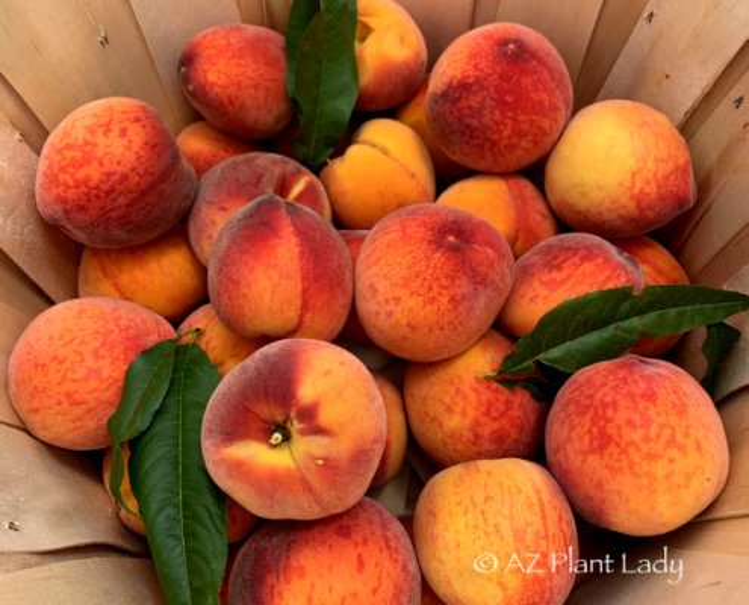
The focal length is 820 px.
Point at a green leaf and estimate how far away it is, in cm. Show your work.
Pixel: (139, 404)
Opposite edges: (109, 489), (164, 341)
Size in pixels = √((164 - 109)² + (489 - 341)²) = 158 px
Physical size ≈ 6.0 cm
Distance = focal length × physical size / size in pixels = 820 × 6.0 / 158 = 31.1 cm
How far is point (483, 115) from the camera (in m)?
0.365
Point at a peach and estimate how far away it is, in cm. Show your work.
Pixel: (636, 445)
Opposite edges: (563, 386), (708, 502)
Size in pixels = √((708 - 563)² + (502 - 386)²) = 186 px
Physical size ≈ 6.8 cm
Distance = focal length × physical size / size in pixels = 820 × 6.8 / 186 = 30.0 cm
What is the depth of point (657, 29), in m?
0.380
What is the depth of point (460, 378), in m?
0.333
